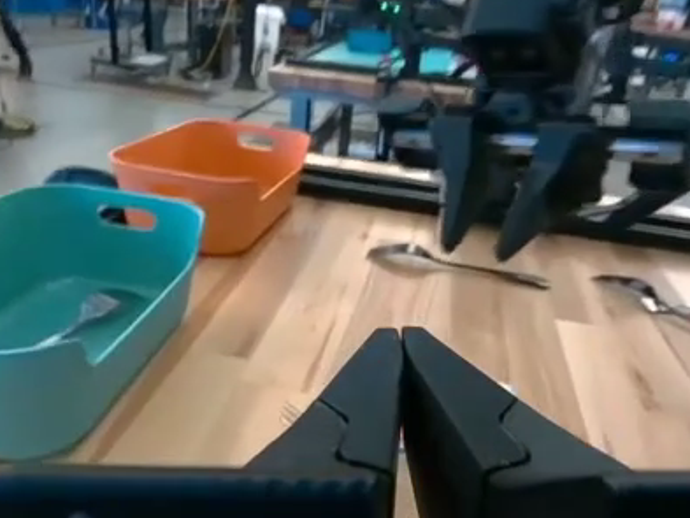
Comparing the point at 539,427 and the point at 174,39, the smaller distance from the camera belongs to the point at 539,427.
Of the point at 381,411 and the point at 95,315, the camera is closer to the point at 381,411.
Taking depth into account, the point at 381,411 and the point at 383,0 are 75 in apart.
